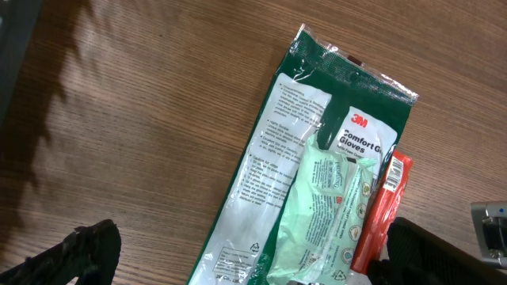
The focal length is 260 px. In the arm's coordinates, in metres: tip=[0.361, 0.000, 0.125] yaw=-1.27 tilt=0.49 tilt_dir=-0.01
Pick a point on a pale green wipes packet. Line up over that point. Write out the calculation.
Pale green wipes packet: at (321, 222)
Spot straight below the gripper: (229, 184)
Error right in the image: about 0.069 m
Error up in the image: about -0.027 m
Image right, in the arm's axes = (cos(yaw), sin(yaw)) = (cos(-1.27), sin(-1.27)) = (0.296, -0.955)
Image up, in the arm's axes = (-sin(yaw), cos(yaw)) = (0.955, 0.296)
Move = error right * image right + error up * image up = 0.069 * (0.296, -0.955) + (-0.027) * (0.955, 0.296) = (-0.005, -0.074) m
New position = tip + move = (0.361, 0.000) + (-0.005, -0.074) = (0.356, -0.074) m
Length of the move = sqrt((-0.005)^2 + (-0.074)^2) = 0.074 m
Lined up to begin with (within 0.02 m)? 0.074 >= 0.02, so no
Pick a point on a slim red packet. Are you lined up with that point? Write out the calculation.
Slim red packet: at (384, 208)
Spot straight below the gripper: (229, 184)
Error right in the image: about 0.145 m
Error up in the image: about -0.024 m
Image right, in the arm's axes = (cos(yaw), sin(yaw)) = (cos(-1.27), sin(-1.27)) = (0.296, -0.955)
Image up, in the arm's axes = (-sin(yaw), cos(yaw)) = (0.955, 0.296)
Move = error right * image right + error up * image up = 0.145 * (0.296, -0.955) + (-0.024) * (0.955, 0.296) = (0.020, -0.146) m
New position = tip + move = (0.361, 0.000) + (0.020, -0.146) = (0.381, -0.146) m
Length of the move = sqrt(0.020^2 + (-0.146)^2) = 0.147 m
Lined up (within 0.02 m)? 0.147 >= 0.02, so no
